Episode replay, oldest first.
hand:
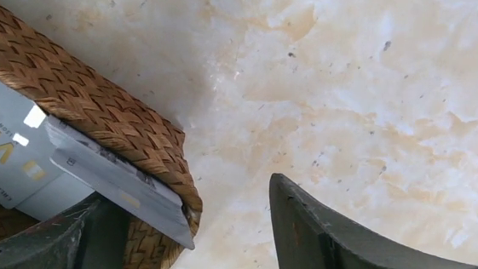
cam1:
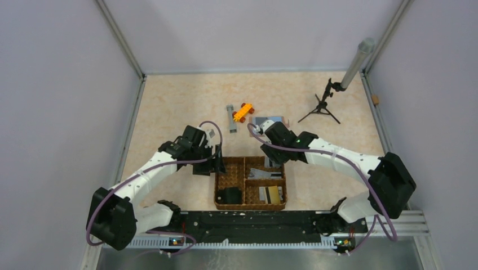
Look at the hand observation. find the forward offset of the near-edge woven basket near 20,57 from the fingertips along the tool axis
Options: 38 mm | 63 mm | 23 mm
23 mm
